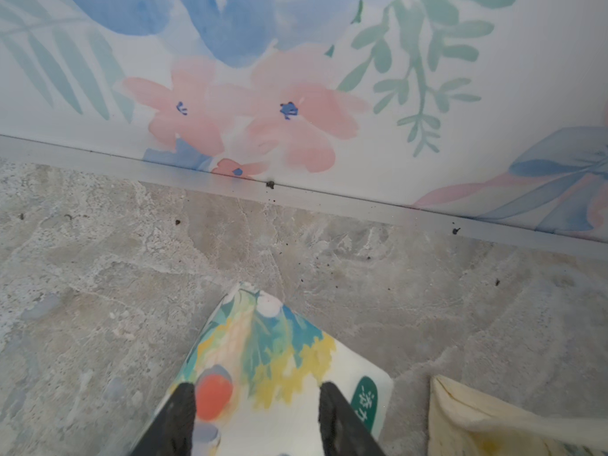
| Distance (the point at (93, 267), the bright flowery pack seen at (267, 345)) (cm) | 12.2 |
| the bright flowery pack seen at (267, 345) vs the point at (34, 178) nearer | bright flowery pack seen at (267, 345) |
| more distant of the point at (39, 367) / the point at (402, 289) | point at (402, 289) |
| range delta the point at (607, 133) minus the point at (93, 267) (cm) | 5.5 |
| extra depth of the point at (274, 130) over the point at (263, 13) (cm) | 6.1 |
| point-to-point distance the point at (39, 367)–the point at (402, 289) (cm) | 23.5 |
